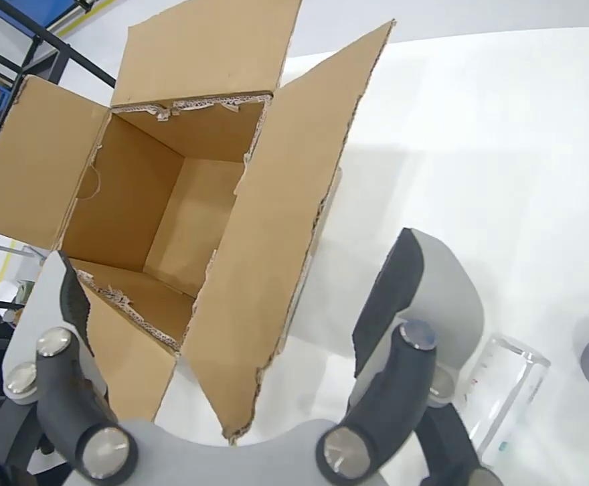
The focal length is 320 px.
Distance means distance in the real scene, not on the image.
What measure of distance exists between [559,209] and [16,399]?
14.22 inches

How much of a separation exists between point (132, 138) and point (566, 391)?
0.563m

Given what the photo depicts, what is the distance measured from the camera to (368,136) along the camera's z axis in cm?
38.3

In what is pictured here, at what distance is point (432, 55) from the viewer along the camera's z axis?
365 millimetres

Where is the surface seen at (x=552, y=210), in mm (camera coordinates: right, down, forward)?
(212, -26, 288)

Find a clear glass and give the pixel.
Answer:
(505, 393)

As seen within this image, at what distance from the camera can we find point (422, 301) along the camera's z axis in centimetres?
8.8

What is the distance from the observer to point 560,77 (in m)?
0.302

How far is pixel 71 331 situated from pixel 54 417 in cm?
2.2

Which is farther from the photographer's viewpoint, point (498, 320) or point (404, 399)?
point (498, 320)

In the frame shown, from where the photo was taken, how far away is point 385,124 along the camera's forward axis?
1.234 ft

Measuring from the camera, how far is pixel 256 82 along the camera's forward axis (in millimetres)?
270

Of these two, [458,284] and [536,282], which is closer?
[458,284]

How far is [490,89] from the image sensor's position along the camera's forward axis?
330 millimetres

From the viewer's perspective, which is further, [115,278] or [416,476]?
[115,278]

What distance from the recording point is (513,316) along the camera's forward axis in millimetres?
288

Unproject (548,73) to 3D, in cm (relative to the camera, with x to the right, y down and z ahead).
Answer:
(23.7, -15.5, 30.8)

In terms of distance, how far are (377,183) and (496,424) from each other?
231 mm
